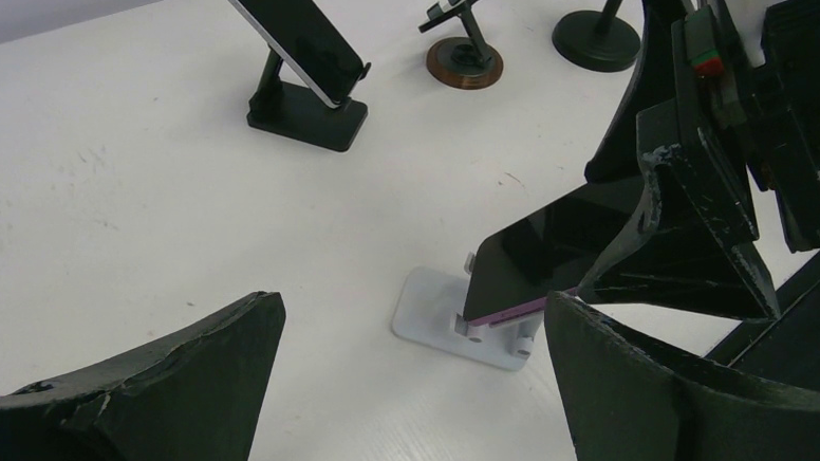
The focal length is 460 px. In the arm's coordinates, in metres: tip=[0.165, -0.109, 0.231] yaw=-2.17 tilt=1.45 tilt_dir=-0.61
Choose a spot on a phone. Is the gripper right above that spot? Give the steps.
Phone: pixel (279, 8)
Spot straight below the gripper: (388, 434)
Offset right in the image ≈ -0.106 m
Offset up in the image ≈ 0.308 m
Image right, in the arm's axes = (cos(yaw), sin(yaw)) = (cos(-2.17), sin(-2.17)) = (-0.564, -0.826)
Image up, in the arm's axes = (-sin(yaw), cos(yaw)) = (0.826, -0.564)
Move = offset right × image right + offset up × image up = -0.106 × (-0.564, -0.826) + 0.308 × (0.826, -0.564) = (0.314, -0.086) m
New position = tip + move = (0.165, -0.109) + (0.314, -0.086) = (0.479, -0.195) m
Distance to move = √(0.314² + (-0.086)²) = 0.326 m
Lined up (within 0.02 m)? 0.326 ≥ 0.02, so no
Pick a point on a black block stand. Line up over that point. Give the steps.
Black block stand: pixel (289, 113)
Spot straight below the gripper: (388, 434)
Offset right in the image ≈ -0.117 m
Offset up in the image ≈ 0.315 m
Image right, in the arm's axes = (cos(yaw), sin(yaw)) = (cos(-2.17), sin(-2.17)) = (-0.564, -0.826)
Image up, in the arm's axes = (-sin(yaw), cos(yaw)) = (0.826, -0.564)
Move = offset right × image right + offset up × image up = -0.117 × (-0.564, -0.826) + 0.315 × (0.826, -0.564) = (0.326, -0.081) m
New position = tip + move = (0.165, -0.109) + (0.326, -0.081) = (0.491, -0.190) m
Distance to move = √(0.326² + (-0.081)²) = 0.336 m
Lined up before moving (within 0.02 m)? 0.336 ≥ 0.02, so no
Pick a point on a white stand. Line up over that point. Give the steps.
White stand: pixel (429, 323)
Spot straight below the gripper: (388, 434)
Offset right in the image ≈ 0.031 m
Offset up in the image ≈ 0.087 m
Image right, in the arm's axes = (cos(yaw), sin(yaw)) = (cos(-2.17), sin(-2.17)) = (-0.564, -0.826)
Image up, in the arm's axes = (-sin(yaw), cos(yaw)) = (0.826, -0.564)
Move = offset right × image right + offset up × image up = 0.031 × (-0.564, -0.826) + 0.087 × (0.826, -0.564) = (0.054, -0.075) m
New position = tip + move = (0.165, -0.109) + (0.054, -0.075) = (0.219, -0.184) m
Distance to move = √(0.054² + (-0.075)²) = 0.092 m
Lined up before moving (within 0.02 m)? 0.092 ≥ 0.02, so no
